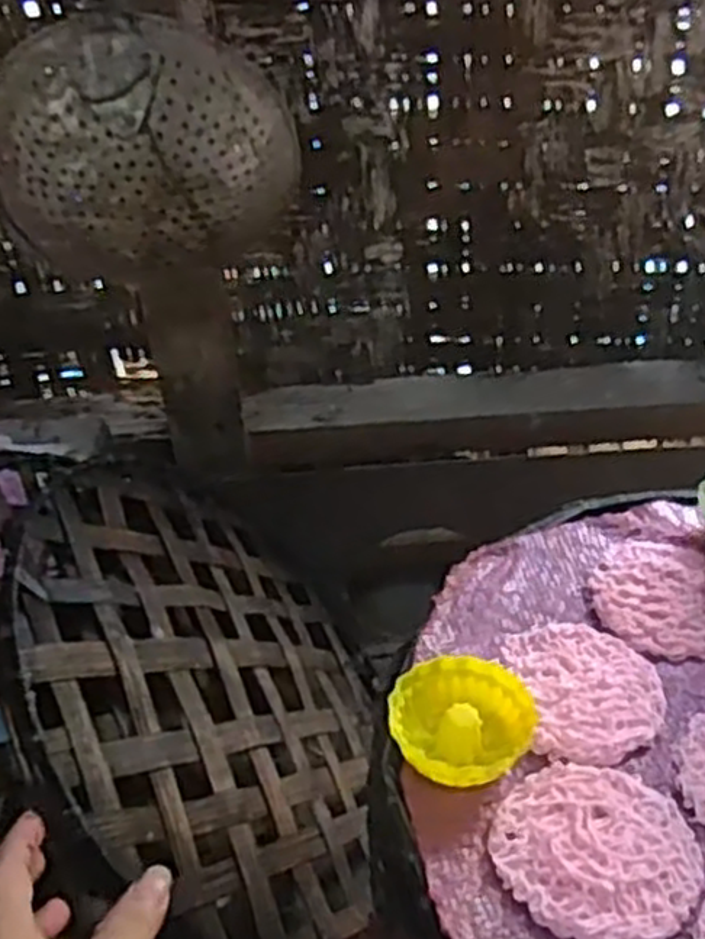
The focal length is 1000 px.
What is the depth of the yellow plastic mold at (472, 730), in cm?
43.3
